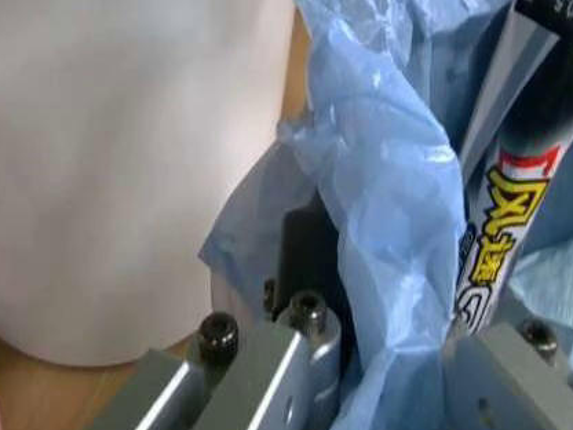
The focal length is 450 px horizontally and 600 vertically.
Which of the surface at 43,247 and the surface at 95,19 is at the front, depth-wise?
The surface at 95,19
What's the camera depth reading for the surface at 105,28?
230mm
What is the distance between the camera and the surface at 47,221?
307mm
I'd like the distance from the camera to the surface at 84,35.
229mm
